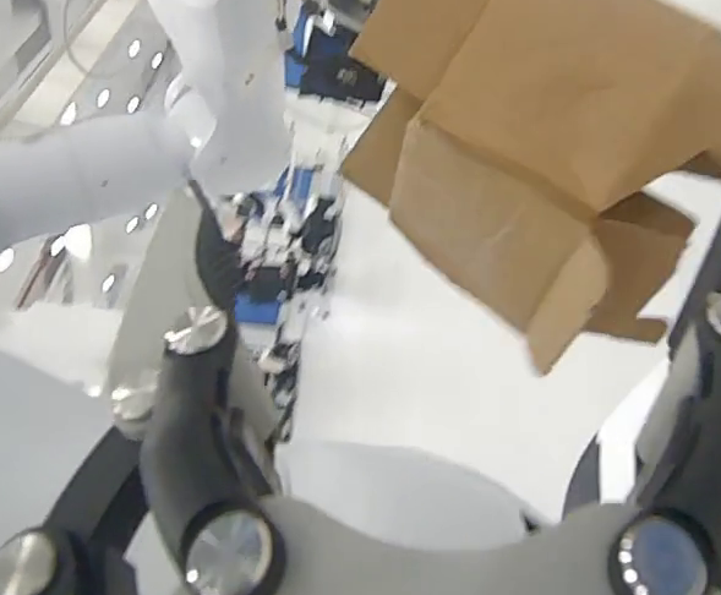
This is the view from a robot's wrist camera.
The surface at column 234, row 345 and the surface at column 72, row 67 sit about 6918mm from each other.
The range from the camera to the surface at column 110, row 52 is 6010mm.
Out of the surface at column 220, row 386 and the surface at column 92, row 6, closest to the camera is the surface at column 220, row 386.
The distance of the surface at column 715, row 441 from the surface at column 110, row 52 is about 6986mm.
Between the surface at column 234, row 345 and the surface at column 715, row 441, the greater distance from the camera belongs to the surface at column 234, row 345.
